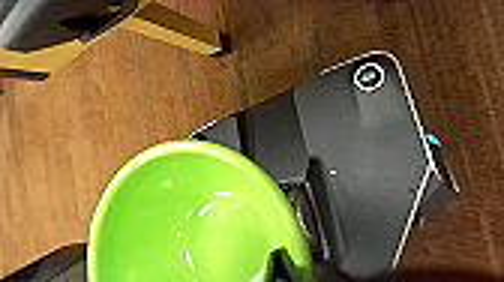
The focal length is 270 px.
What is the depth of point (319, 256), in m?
0.556
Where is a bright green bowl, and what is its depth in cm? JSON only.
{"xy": [187, 217], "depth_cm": 17.1}
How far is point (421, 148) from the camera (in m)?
0.483
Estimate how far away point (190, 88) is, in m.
1.260
